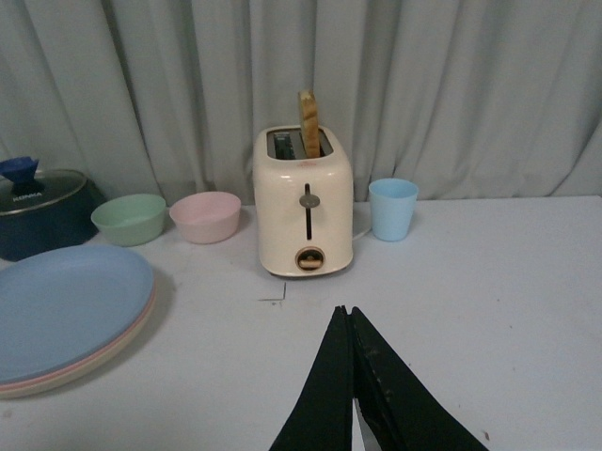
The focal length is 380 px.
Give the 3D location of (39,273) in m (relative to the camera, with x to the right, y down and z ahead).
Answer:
(-0.366, 0.061, 0.519)

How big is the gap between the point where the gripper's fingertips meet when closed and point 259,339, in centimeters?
34.9

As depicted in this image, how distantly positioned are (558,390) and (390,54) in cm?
47.9

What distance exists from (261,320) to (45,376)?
0.223m

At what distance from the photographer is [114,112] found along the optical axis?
59.7cm

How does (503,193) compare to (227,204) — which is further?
(503,193)

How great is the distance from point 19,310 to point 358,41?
57.7 cm

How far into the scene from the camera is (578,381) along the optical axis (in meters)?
0.377

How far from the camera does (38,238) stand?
0.567m

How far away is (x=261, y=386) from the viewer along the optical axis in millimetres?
377

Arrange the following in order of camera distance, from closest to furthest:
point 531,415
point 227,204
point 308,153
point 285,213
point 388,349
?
point 388,349
point 531,415
point 285,213
point 308,153
point 227,204

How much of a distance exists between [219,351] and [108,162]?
42.2 centimetres

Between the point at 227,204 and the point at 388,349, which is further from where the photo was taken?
the point at 227,204

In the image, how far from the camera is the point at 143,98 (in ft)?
1.960

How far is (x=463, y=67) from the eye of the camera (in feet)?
1.840

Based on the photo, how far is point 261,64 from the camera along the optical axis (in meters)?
0.552

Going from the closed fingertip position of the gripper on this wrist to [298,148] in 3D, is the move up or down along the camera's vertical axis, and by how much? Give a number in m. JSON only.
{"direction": "up", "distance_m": 0.137}

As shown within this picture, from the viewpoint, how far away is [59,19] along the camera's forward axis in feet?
1.699

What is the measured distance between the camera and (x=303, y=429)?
0.061 meters

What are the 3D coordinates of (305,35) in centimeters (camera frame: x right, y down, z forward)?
(0.6, -28.7, 54.7)

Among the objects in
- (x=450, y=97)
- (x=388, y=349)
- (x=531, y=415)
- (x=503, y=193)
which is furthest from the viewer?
(x=503, y=193)

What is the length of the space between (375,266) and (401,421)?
1.620 feet

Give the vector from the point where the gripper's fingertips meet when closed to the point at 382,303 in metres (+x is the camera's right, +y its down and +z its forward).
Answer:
(0.096, 0.071, 0.378)

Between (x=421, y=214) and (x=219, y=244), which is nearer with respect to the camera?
(x=219, y=244)

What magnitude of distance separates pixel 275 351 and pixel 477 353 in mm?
223

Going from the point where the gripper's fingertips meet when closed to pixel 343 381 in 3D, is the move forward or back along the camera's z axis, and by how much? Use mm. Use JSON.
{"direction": "back", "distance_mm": 29}

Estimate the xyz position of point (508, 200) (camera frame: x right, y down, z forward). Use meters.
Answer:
(0.398, -0.057, 0.717)
